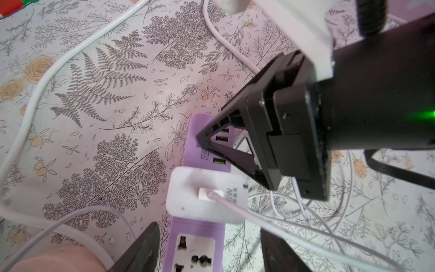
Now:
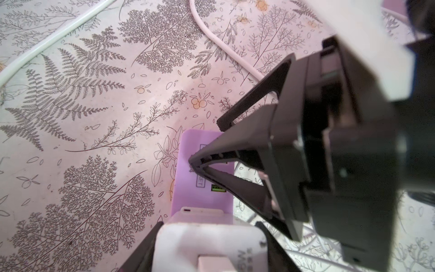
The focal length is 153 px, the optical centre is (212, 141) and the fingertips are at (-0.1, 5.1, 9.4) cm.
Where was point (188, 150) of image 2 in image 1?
[195, 129]
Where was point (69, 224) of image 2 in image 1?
[100, 184]
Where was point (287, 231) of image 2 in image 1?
[265, 182]
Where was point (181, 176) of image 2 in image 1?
[189, 150]
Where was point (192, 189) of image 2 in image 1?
[197, 160]
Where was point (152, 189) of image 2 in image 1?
[165, 162]
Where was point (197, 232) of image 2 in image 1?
[199, 174]
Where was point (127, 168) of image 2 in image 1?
[146, 145]
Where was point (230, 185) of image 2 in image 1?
[227, 155]
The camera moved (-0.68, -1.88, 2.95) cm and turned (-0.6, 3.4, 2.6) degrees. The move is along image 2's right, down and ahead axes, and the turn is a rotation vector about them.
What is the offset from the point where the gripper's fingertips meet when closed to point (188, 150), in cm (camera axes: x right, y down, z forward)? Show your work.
Match in image 1: (195, 129)
Lens distortion: small, but non-square pixels can throw off triangulation
Depth by eye ≈ 13.5 cm
Right of the camera = (x - centre x) · depth / focal length = (188 - 212) · 13.5 / 153 = -2.1 cm
Down from the camera = (y - centre y) · depth / focal length = (150 - 141) · 13.5 / 153 = 0.8 cm
Offset = (right, down, depth) - fingertips = (-2.1, 0.8, 13.5) - (-0.1, 5.1, 9.4) = (-2.0, -4.3, 4.1) cm
Between the fingers? no
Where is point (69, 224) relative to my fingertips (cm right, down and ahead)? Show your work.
Match in image 1: (100, 184)
Lens distortion: small
With the camera's turn undone = (100, 184) rotated by (0.6, -3.4, -2.6) degrees = (88, 190)
Parallax in y = 190 - 224 = -34 px
Pixels from centre = 190 - 141 = 49 px
Depth = (focal length · move down - pixels from centre · move ahead) / parallax = (153 · (-1.88) - 49 · 2.95) / (-34) = (-287.64 - 144.55) / (-34) = -432.19 / (-34) = 12.7 cm
Right of the camera ≈ -11.9 cm
Down from the camera ≈ 6.5 cm
Offset = (right, down, depth) - fingertips = (-11.9, 6.5, 12.7) - (-0.1, 5.1, 9.4) = (-11.8, 1.4, 3.3) cm
Between the fingers? no
